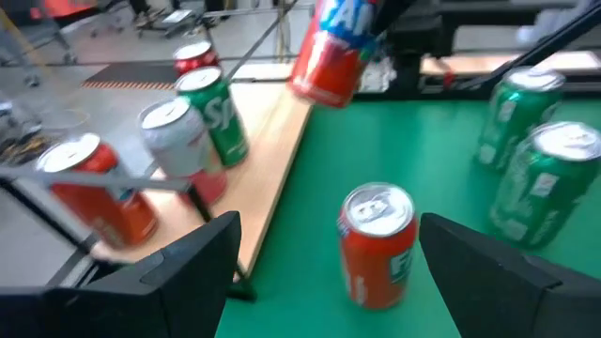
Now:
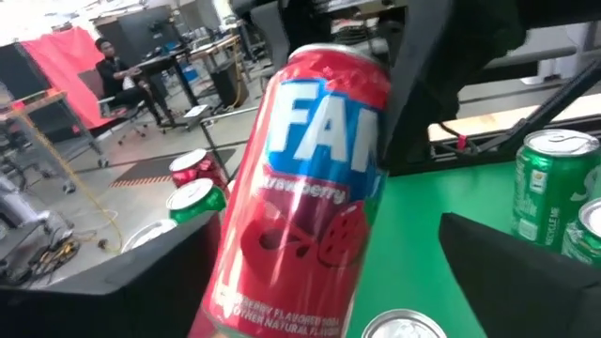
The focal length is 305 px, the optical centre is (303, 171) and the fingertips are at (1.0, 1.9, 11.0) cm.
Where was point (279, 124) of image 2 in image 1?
[327, 8]
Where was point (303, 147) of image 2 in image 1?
[334, 21]
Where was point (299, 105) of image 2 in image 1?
out of view
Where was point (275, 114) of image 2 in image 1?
[327, 2]
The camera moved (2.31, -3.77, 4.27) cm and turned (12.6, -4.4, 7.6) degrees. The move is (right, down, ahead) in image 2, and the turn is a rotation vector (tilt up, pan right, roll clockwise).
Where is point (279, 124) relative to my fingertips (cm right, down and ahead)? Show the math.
In image 1: (327, 8)
Lens distortion: small
Without the rotation = (327, 8) rotated by (-12.6, 4.4, -7.6) degrees = (332, 82)
Shift in x = 332 − 279 = 53 px
Pixels from centre = 332 − 303 = 29 px
Depth = (focal length × move right − pixels from centre × move ahead) ÷ shift = (305 × 2.31 − 29 × 4.27) ÷ 53 = (704.55 − 123.83) ÷ 53 = 580.72 ÷ 53 = 11.0 cm
Right of the camera = (x − centre x) × depth ÷ focal length = (279 − 303) × 11.0 ÷ 305 = -0.9 cm
Down from the camera = (y − centre y) × depth ÷ focal length = (124 − 171) × 11.0 ÷ 305 = -1.7 cm
Offset = (right, down, depth) − fingertips = (-0.9, -1.7, 11.0) − (1.0, 1.9, 11.0) = (-1.9, -3.6, 0.0) cm
Would closing now pinch that exact spot? no
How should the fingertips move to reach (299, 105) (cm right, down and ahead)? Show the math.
In image 1: out of view, so can't triangulate
Depth by eye ≈ 11.6 cm
Right of the camera = (x − centre x) × depth ÷ focal length = (299 − 303) × 11.6 ÷ 305 = -0.2 cm
Down from the camera = (y − centre y) × depth ÷ focal length = (105 − 171) × 11.6 ÷ 305 = -2.5 cm
Offset = (right, down, depth) − fingertips = (-0.2, -2.5, 11.6) − (1.0, 1.9, 11.0) = (-1.2, -4.4, 0.6) cm
Would closing now pinch that exact spot? no
